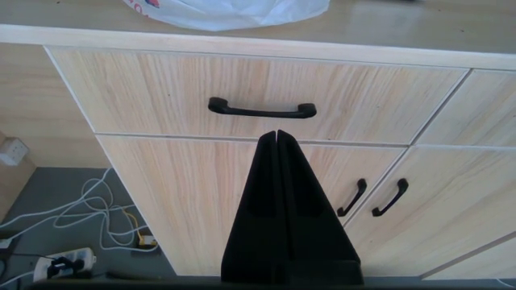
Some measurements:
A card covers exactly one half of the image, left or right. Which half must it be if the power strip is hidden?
left
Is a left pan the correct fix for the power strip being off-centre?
yes
